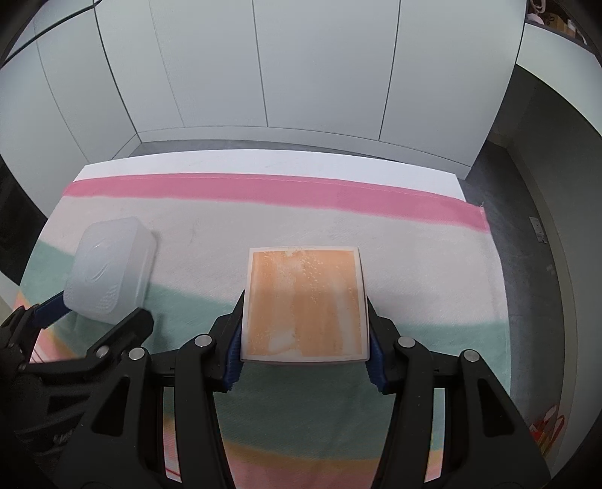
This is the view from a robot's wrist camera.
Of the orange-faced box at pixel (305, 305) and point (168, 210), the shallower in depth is the orange-faced box at pixel (305, 305).
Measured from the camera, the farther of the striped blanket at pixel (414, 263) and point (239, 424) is the striped blanket at pixel (414, 263).
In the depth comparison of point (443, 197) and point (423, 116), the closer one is point (443, 197).
